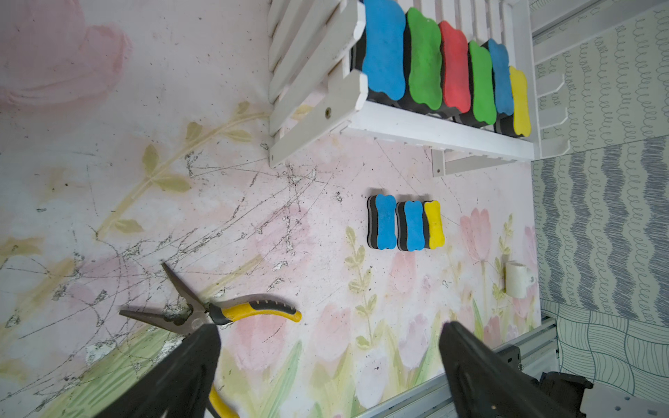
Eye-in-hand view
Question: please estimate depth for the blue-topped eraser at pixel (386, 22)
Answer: about 16.5 centimeters

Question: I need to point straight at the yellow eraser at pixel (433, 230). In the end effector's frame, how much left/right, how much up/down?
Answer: right: 16.3 centimeters, down: 11.4 centimeters

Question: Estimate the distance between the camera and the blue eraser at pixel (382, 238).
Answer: about 32.1 centimeters

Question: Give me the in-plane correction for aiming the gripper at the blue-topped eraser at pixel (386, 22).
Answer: right: 4.0 centimeters, up: 12.0 centimeters

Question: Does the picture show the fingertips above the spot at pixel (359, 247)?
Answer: no

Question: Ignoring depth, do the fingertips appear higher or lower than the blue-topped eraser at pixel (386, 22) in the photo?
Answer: lower

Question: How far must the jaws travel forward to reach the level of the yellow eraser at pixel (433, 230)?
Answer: about 25.0 centimeters

